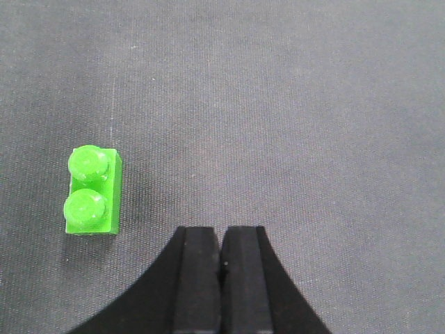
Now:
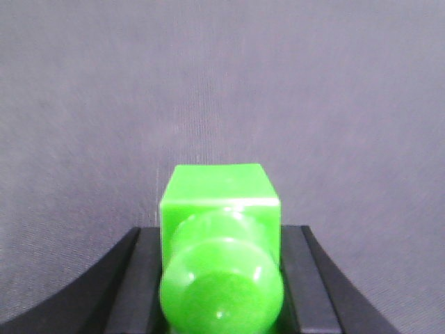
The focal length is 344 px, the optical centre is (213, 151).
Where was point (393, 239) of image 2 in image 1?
[329, 166]
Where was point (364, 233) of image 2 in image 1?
[306, 160]
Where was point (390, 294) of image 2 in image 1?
[317, 209]
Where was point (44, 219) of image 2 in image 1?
[22, 127]
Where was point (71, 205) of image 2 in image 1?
[47, 116]
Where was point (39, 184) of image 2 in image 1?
[15, 92]
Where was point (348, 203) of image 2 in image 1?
[298, 133]
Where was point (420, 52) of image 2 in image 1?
out of view
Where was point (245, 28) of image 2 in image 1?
out of view
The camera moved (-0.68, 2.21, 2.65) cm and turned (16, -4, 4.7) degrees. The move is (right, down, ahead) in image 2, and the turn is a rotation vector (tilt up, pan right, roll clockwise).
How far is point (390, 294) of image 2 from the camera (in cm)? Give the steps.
Same point in image 1: (317, 209)
Lens distortion: small
Corrected for the turn = (317, 209) rotated by (-16, 4, -4.7) degrees = (364, 307)
Disparity in x = 364 - 390 = -26 px
Pixels from centre = 364 - 213 = 151 px
Depth = (focal length * move right - pixels from centre * move ahead) / disparity = (344 * (-0.68) - 151 * 2.65) / (-26) = (-233.92 - 400.15) / (-26) = -634.07 / (-26) = 24.4 cm
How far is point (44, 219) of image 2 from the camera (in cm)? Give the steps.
Same point in image 1: (22, 127)
Lens distortion: small
Corrected for the turn = (22, 127) rotated by (-16, 4, -4.7) degrees = (51, 238)
Disparity in y = 238 - 219 = 19 px
Pixels from centre = 238 - 151 = 87 px
Depth = (focal length * move down - pixels from centre * move ahead) / disparity = (344 * 2.21 - 87 * 2.65) / 19 = (760.24 - 230.55) / 19 = 529.69 / 19 = 27.9 cm
